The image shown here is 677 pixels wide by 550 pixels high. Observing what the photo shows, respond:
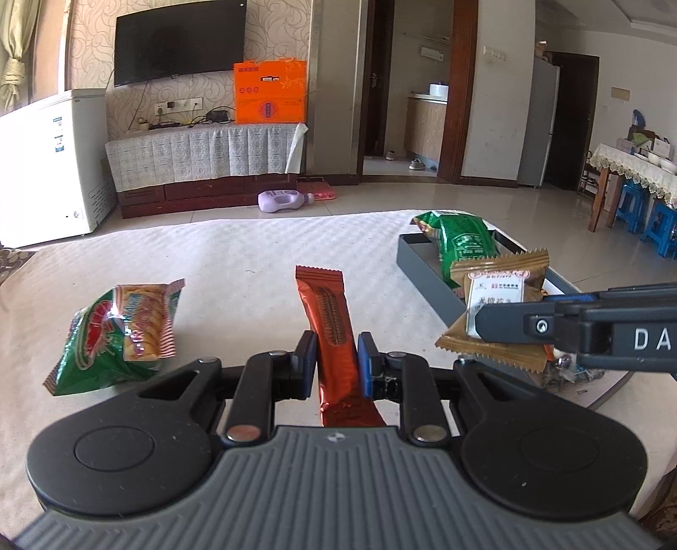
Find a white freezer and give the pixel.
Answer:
(46, 160)

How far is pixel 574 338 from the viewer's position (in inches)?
3.56

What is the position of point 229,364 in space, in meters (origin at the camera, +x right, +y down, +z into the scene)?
(-0.093, 0.086, 0.251)

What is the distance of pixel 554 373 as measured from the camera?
0.714 feet

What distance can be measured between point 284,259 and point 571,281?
1577 mm

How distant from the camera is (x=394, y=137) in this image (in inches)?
141.18

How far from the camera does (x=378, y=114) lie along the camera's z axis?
341.4 centimetres

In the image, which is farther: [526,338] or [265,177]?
[265,177]

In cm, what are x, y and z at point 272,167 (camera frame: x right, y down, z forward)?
(-38.9, -56.8, 177.9)

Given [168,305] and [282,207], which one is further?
[282,207]

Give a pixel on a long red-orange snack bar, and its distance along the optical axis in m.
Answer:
[331,325], 0.161 m

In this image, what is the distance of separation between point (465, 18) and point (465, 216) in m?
2.810

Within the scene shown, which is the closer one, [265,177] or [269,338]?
[269,338]

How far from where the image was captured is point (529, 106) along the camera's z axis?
100.09 inches

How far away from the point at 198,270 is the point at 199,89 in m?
1.994

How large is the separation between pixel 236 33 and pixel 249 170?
3.214 feet

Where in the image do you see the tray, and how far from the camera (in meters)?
(423,267), 0.338 meters

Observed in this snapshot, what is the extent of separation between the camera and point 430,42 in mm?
3078

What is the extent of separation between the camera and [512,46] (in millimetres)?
2130

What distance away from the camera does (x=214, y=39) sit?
5.098ft
